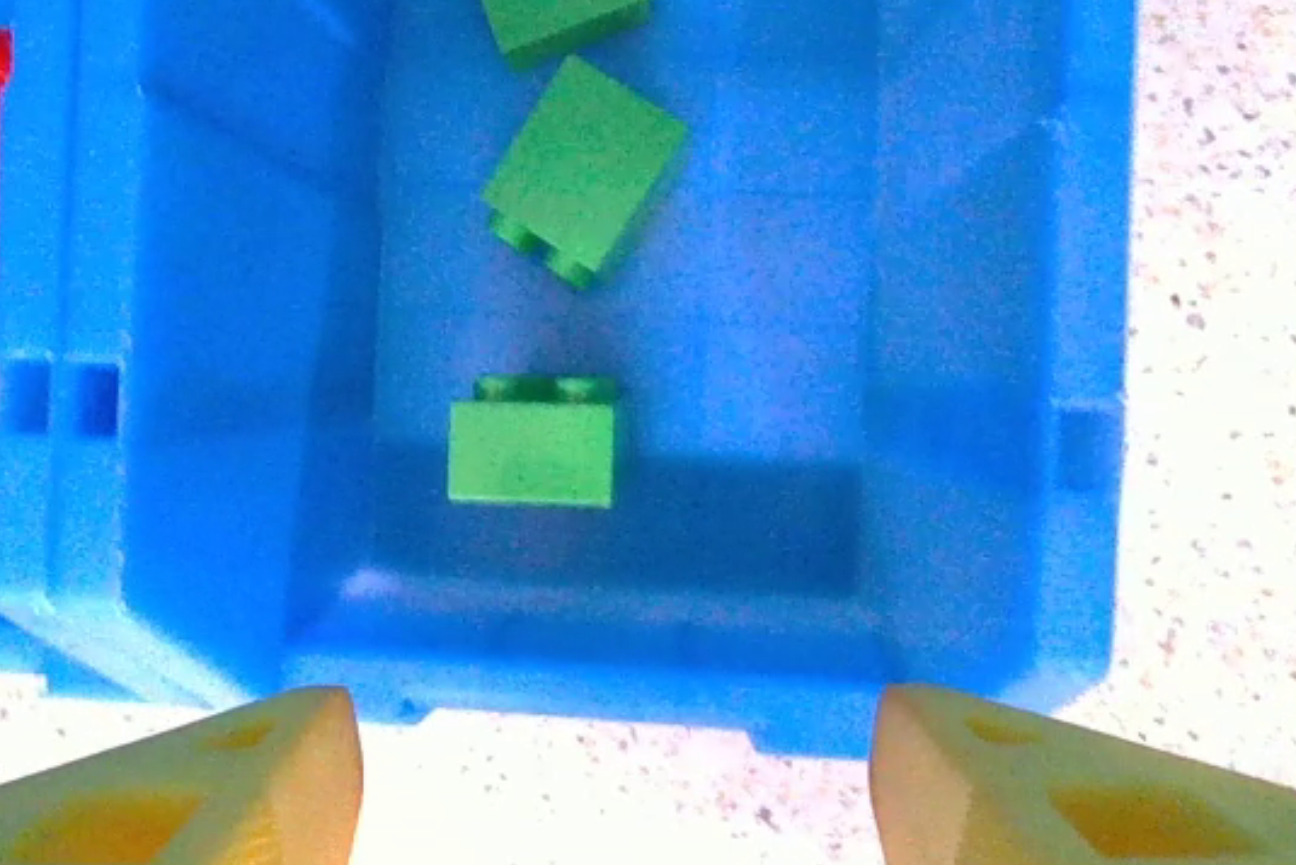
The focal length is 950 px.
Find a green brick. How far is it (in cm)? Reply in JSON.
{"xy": [534, 439], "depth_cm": 17.8}
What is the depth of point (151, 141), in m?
0.142
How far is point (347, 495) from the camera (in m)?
0.230
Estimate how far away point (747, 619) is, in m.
0.228
